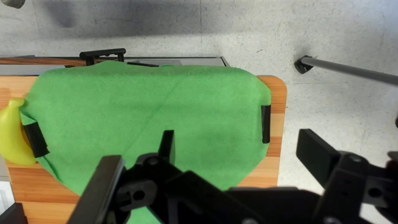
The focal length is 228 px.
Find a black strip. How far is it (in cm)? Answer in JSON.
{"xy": [265, 124], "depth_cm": 30.8}
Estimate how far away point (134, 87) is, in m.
0.309
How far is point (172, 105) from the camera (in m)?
0.312
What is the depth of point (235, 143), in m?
0.323
